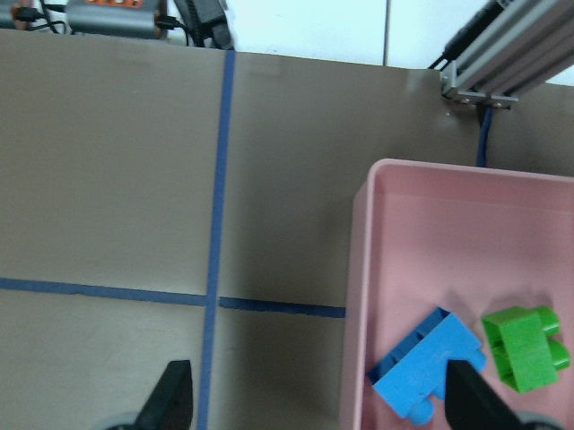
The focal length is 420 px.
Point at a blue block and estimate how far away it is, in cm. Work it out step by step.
Location: (411, 372)
Edge pixels: (389, 405), (468, 329)
Apparent size = √((468 - 389)² + (405 - 329)²) = 110 px
Physical size ≈ 9.2 cm
Distance from the camera = focal length × physical size / apparent size = 420 × 9.2 / 110 = 35.1 cm
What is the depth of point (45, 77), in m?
0.39
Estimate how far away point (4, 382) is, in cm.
37.3
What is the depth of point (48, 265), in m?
0.38
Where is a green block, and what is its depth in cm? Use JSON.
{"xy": [529, 358], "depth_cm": 35.1}
